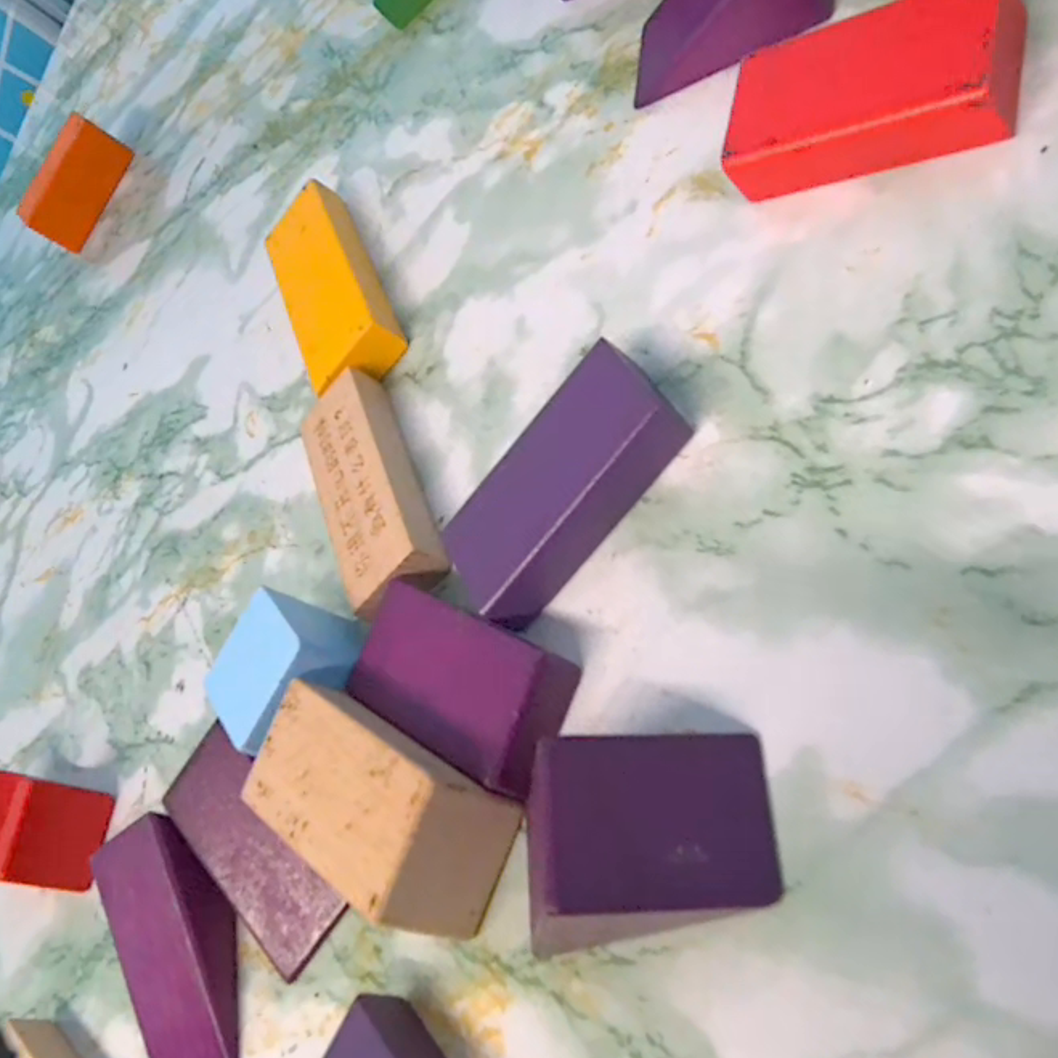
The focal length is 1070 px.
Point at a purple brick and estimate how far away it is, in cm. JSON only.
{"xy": [590, 453], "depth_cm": 23.6}
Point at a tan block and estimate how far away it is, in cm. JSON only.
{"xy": [354, 795], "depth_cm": 22.4}
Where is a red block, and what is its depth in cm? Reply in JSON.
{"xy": [899, 85], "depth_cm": 21.5}
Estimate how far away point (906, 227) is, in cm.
22.0
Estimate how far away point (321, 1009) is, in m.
0.248
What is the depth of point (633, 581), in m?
0.234
